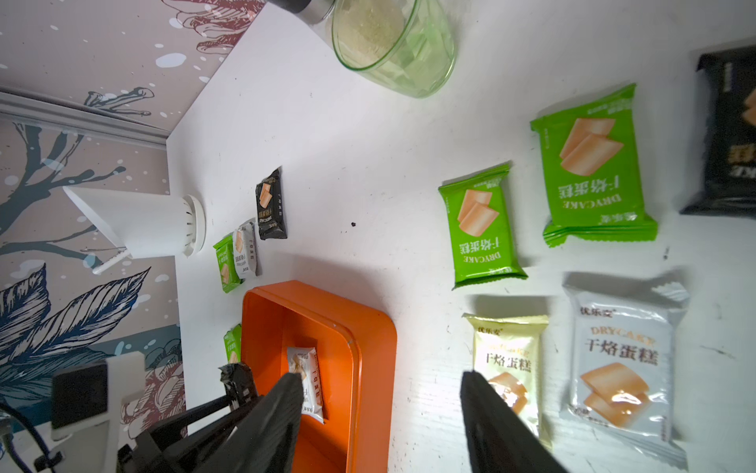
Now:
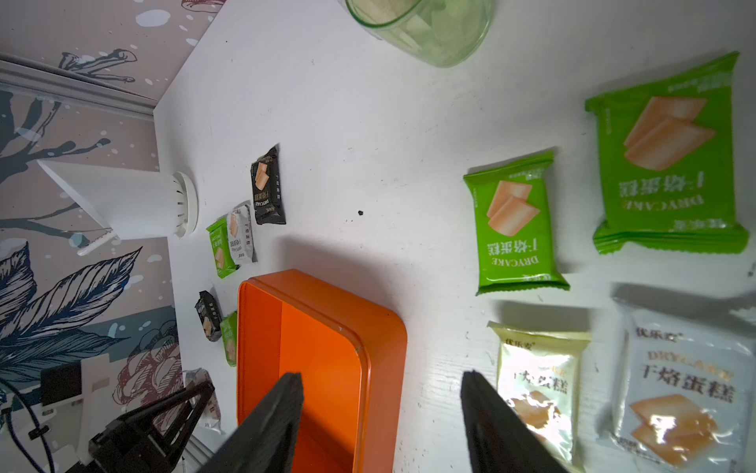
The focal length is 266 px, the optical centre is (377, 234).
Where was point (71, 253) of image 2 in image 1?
[85, 273]
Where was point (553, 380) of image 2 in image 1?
[519, 361]
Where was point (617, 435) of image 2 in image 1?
[573, 406]
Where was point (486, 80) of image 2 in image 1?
[453, 108]
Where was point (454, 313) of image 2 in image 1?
[436, 310]
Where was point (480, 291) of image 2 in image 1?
[455, 286]
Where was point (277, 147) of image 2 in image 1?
[279, 169]
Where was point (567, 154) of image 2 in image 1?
[520, 166]
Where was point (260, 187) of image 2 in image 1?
[264, 205]
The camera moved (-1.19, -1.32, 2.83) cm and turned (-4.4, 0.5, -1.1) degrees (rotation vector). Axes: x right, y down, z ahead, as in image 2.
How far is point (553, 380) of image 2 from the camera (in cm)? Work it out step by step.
In image 1: (519, 361)
Lens distortion: small, but non-square pixels can throw off triangulation
Estimated depth ≈ 15.8 cm
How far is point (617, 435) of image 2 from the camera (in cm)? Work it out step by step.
In image 1: (573, 406)
Lens distortion: small, but non-square pixels can throw off triangulation
Estimated depth ≈ 14.2 cm
